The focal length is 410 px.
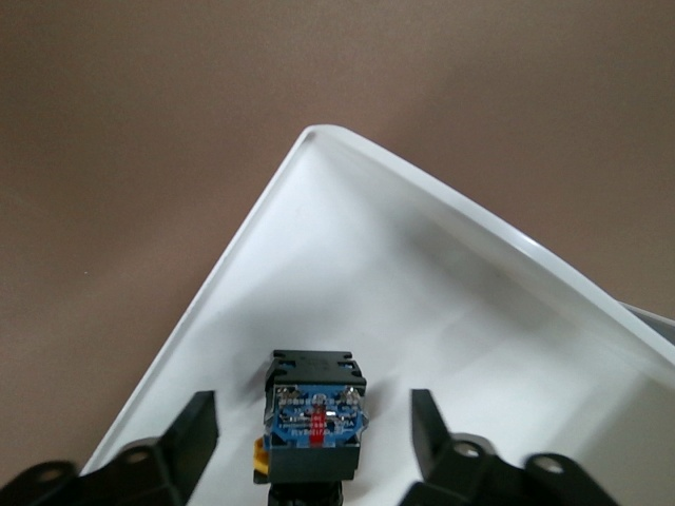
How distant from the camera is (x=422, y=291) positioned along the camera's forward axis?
171mm

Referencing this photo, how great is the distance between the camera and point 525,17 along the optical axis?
297 millimetres

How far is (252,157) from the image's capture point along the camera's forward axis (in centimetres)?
28.9

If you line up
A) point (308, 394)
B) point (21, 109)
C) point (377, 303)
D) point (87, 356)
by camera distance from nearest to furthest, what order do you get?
point (308, 394)
point (377, 303)
point (21, 109)
point (87, 356)

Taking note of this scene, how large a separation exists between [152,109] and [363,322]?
0.211 m

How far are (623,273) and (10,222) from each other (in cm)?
48.6

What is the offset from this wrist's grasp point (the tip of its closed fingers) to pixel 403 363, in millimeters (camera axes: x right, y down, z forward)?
(39, -12, 14)

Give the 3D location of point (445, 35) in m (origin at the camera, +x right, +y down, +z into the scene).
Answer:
(0.076, -0.157, 0.290)

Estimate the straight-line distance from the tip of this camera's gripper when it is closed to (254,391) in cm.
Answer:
2.5

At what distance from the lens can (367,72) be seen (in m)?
0.288

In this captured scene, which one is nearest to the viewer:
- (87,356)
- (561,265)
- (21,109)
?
(561,265)

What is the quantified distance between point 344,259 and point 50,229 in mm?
234

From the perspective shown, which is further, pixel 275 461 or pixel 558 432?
pixel 558 432

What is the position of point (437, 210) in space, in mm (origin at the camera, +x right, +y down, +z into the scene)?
(35, -16, 146)

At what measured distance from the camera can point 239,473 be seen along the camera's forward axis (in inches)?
6.87

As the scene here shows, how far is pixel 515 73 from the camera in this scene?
305 millimetres

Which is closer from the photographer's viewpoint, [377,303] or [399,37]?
[377,303]

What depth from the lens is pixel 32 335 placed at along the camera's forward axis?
292mm

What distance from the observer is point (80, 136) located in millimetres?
269

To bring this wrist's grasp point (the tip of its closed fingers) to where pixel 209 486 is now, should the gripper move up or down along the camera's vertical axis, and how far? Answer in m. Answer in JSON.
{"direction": "down", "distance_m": 0.040}

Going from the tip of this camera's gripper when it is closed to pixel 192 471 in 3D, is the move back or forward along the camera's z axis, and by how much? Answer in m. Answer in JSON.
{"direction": "back", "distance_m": 0.035}

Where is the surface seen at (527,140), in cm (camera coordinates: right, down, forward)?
(14.7, -8.9, 31.8)

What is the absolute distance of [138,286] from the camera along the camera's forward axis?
296mm

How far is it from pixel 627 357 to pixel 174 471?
18.5 cm

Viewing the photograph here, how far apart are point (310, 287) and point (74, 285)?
0.720 feet

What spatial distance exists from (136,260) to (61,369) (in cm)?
10.2

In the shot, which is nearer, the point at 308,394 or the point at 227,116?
the point at 308,394
